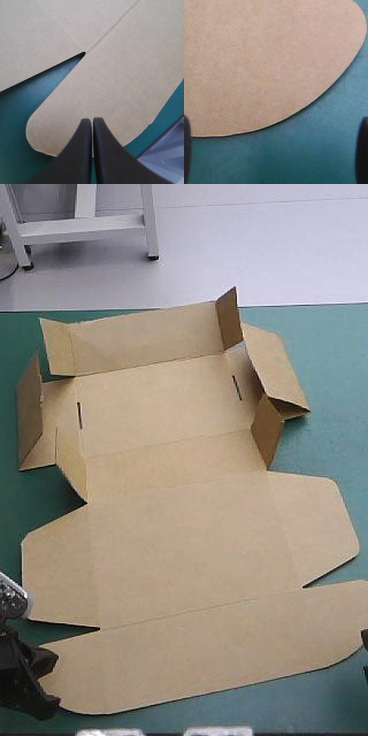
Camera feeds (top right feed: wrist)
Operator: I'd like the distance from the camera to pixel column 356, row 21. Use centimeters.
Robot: 21.0 centimeters
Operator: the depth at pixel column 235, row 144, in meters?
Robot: 0.207 meters
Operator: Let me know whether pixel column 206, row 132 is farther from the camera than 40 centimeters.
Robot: no
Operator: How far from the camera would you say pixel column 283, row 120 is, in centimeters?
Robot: 20.7 centimeters
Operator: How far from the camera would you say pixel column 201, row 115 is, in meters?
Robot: 0.211 meters
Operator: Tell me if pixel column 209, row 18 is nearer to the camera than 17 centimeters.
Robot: no
